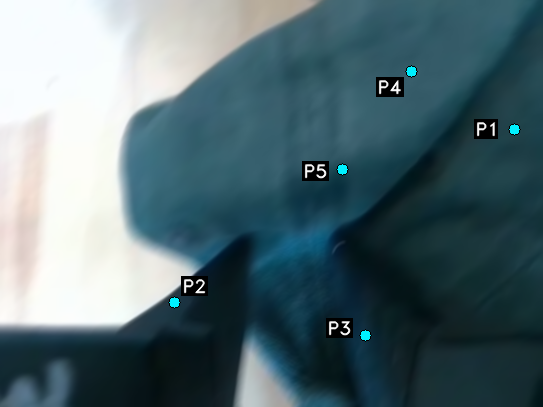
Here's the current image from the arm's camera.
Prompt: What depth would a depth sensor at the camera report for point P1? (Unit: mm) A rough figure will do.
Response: 108 millimeters.

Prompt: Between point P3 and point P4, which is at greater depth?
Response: Point P4.

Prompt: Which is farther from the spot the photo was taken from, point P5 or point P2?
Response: Point P5.

